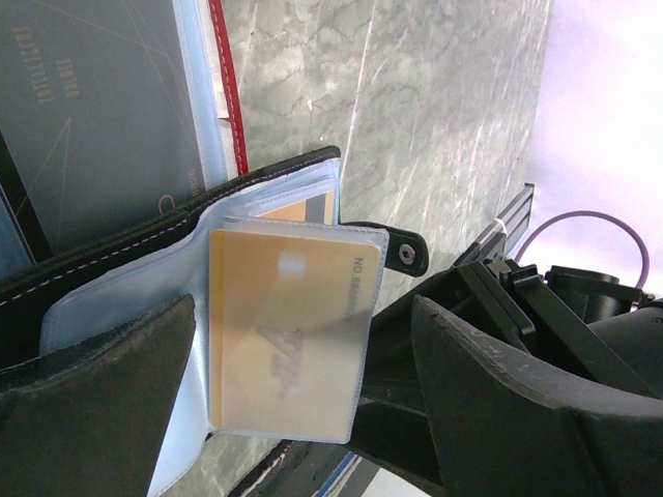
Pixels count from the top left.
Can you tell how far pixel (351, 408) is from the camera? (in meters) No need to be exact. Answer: Roughly 0.16 m from the viewpoint.
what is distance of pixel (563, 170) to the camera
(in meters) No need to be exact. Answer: I'd say 0.67 m.
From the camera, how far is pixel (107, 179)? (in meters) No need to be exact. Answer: 0.11 m, roughly.
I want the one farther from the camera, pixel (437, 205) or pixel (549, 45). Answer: Pixel (549, 45) is farther.
